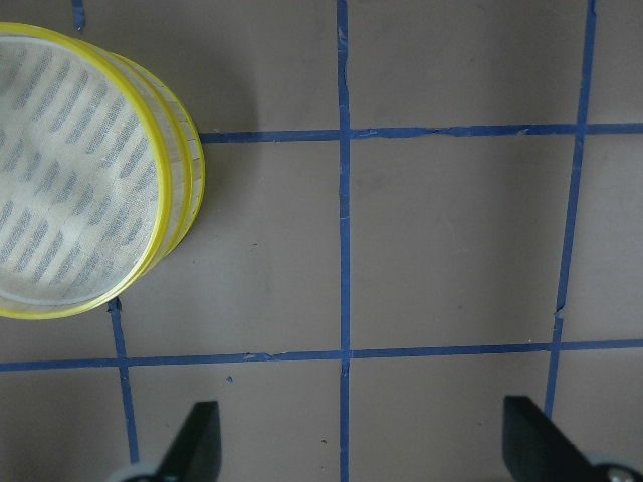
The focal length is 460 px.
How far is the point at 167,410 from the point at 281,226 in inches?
9.96

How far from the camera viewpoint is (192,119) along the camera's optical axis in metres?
0.45

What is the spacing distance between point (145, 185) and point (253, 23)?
0.19 meters

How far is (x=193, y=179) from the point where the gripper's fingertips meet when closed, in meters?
0.31

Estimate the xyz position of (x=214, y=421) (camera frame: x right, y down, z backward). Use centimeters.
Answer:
(-3.3, 5.4, -13.7)

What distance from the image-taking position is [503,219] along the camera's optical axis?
1.598 ft

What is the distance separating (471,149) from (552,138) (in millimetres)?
82

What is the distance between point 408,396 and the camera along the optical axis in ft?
1.75

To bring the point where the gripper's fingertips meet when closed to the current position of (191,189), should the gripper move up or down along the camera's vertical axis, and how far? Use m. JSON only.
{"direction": "up", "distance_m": 0.103}

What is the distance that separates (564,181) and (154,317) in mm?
456

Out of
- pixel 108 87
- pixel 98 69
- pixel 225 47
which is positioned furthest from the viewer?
pixel 225 47

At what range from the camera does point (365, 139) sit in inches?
18.19

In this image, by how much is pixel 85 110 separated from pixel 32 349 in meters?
0.30

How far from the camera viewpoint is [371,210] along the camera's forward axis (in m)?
0.48

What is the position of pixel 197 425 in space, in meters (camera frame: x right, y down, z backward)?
(-0.036, 0.052, -0.128)

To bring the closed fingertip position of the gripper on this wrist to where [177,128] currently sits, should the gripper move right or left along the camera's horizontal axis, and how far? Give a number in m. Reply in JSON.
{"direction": "left", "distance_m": 0.138}

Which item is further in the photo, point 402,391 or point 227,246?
point 402,391

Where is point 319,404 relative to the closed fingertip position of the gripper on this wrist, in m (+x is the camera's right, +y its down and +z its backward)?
(-0.020, 0.131, -0.374)

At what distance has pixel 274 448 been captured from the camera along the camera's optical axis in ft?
1.79

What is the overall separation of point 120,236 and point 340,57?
258 millimetres

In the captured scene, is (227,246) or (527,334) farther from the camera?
(527,334)

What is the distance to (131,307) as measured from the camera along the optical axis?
497mm

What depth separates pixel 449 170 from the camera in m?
0.47

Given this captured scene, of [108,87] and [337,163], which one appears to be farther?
[337,163]

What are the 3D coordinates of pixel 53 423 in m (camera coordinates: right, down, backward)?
(-0.313, 0.212, -0.528)

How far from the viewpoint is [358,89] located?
1.477 ft

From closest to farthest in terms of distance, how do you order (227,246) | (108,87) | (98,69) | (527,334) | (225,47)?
(98,69)
(108,87)
(225,47)
(227,246)
(527,334)
